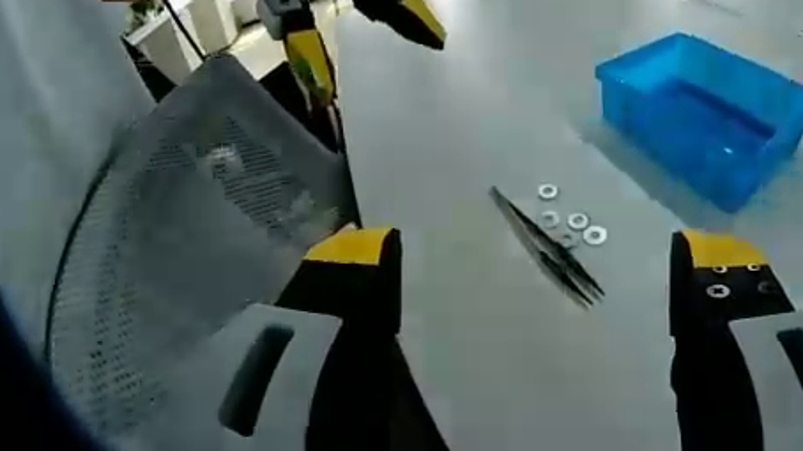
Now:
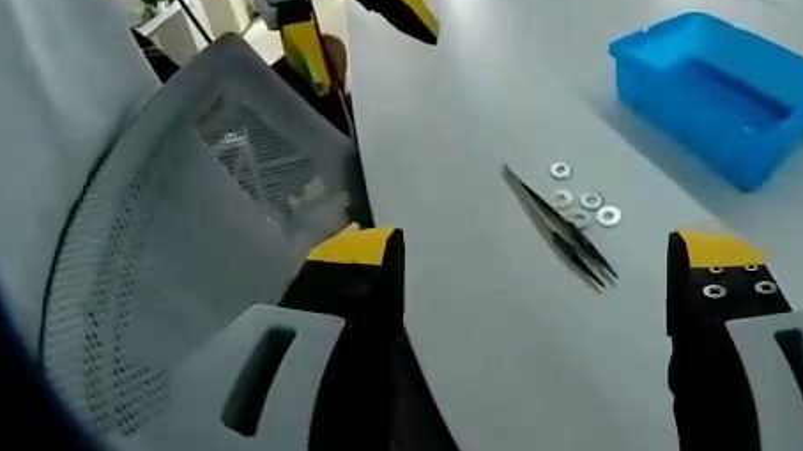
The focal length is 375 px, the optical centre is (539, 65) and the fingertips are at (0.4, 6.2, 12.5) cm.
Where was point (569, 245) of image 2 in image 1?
[557, 264]
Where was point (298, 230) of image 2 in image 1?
[286, 244]
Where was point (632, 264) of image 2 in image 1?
[618, 281]
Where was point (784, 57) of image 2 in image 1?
[768, 78]
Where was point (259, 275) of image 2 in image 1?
[250, 286]
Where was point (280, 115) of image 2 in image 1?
[270, 131]
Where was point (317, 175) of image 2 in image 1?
[306, 191]
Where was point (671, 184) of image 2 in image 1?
[657, 205]
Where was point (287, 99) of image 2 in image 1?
[277, 116]
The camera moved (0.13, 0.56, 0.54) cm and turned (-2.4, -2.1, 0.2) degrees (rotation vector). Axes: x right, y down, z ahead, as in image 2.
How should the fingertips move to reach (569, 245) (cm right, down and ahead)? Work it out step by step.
Same point in image 1: (557, 264)
Lens distortion: too large to triangulate
Depth ≈ 21.0 cm
Right of the camera ≈ 1.9 cm
Down from the camera ≈ 11.0 cm
Offset = (right, down, depth) - fingertips = (1.9, 11.0, 21.0) - (0.4, 6.2, 12.5) = (1.5, 4.8, 8.5) cm
Between the fingers? no
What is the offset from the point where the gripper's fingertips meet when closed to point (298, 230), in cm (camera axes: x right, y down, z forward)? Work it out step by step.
Same point in image 1: (286, 244)
Lens distortion: too large to triangulate
Depth ≈ 20.1 cm
Right of the camera ≈ -16.6 cm
Down from the camera ≈ 11.4 cm
Offset = (right, down, depth) - fingertips = (-16.6, 11.4, 20.1) - (0.4, 6.2, 12.5) = (-17.0, 5.2, 7.6) cm
Between the fingers? no
